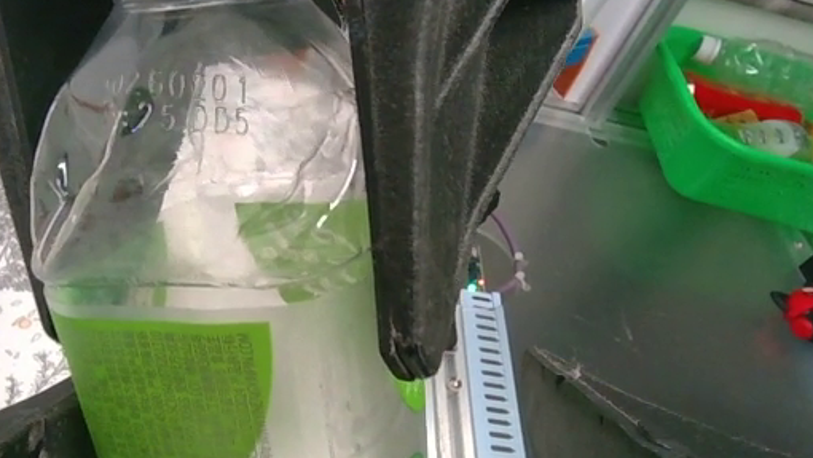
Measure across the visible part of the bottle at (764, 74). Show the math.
Actual size ≈ 6.4 cm
Endpoints: (759, 95), (774, 43)
Apparent size = sqrt((774 - 759)^2 + (95 - 43)^2) = 54 px
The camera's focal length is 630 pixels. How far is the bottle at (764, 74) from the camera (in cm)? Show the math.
Distance = focal length * actual size / apparent size = 630 * 6.4 / 54 = 74.7 cm
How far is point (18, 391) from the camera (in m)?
0.408
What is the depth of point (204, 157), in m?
0.082
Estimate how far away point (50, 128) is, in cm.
9.5
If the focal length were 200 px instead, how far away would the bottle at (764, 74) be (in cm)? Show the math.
Distance = focal length * actual size / apparent size = 200 * 6.4 / 54 = 23.7 cm
